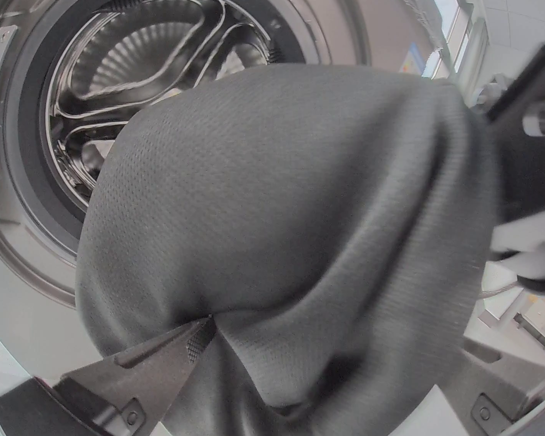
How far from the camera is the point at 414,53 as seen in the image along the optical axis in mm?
196

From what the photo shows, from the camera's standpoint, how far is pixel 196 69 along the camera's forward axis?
335 mm

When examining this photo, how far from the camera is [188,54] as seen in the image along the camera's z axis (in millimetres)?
315

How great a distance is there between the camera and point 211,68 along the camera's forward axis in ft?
1.15

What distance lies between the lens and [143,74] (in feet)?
0.99
